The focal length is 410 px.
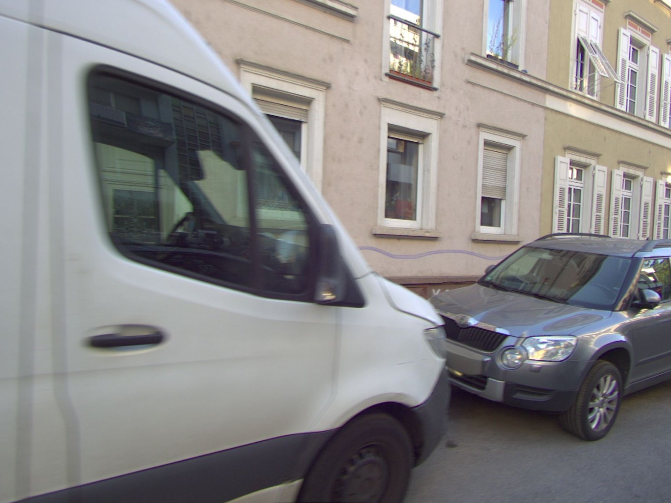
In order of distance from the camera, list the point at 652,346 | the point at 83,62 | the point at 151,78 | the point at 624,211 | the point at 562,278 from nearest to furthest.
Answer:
the point at 83,62, the point at 151,78, the point at 652,346, the point at 562,278, the point at 624,211

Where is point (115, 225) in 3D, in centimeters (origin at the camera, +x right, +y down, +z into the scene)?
(-73, -8, 134)

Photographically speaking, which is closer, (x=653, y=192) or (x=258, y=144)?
(x=258, y=144)

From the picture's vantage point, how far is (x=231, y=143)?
1.53m

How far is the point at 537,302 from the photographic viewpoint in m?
3.78

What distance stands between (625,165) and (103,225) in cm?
1364

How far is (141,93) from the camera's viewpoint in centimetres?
144

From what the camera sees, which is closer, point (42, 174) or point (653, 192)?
point (42, 174)

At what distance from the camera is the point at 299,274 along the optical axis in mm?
1742

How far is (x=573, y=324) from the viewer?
342 cm

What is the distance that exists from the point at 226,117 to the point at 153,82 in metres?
0.27

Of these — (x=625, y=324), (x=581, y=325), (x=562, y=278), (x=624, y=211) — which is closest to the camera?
(x=581, y=325)

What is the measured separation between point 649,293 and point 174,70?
4.42 meters

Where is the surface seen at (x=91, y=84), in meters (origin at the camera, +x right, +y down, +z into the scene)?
(-0.79, -0.52, 1.31)

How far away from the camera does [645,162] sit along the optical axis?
12244 mm

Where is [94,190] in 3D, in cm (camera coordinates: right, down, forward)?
(-79, -19, 132)

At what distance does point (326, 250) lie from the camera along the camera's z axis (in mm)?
1668

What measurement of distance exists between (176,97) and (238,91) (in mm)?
257

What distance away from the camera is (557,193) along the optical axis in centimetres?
981

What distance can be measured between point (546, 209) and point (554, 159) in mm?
1122

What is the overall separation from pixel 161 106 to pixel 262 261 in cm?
71

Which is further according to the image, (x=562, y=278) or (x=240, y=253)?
(x=562, y=278)

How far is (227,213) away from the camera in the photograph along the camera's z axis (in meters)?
1.58
